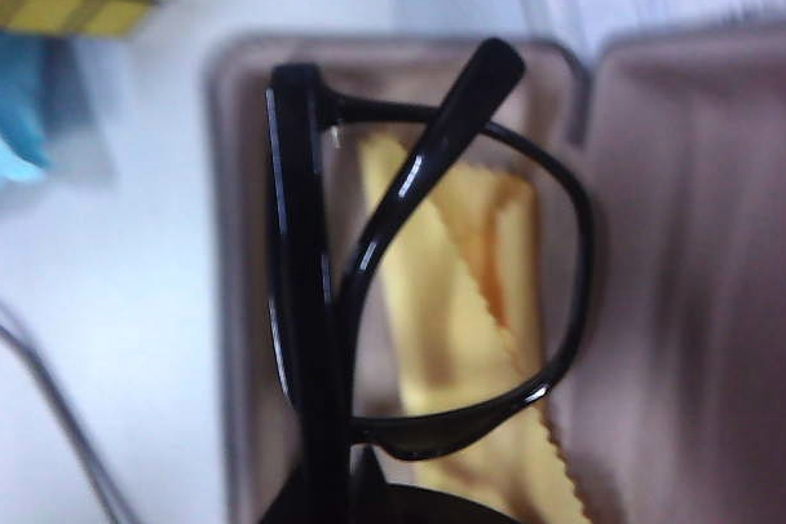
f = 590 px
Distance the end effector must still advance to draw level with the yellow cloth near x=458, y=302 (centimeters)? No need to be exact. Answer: Approx. 2 centimetres.
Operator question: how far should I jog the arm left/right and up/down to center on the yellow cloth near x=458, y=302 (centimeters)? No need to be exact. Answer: Right by 2 centimetres; up by 1 centimetre.
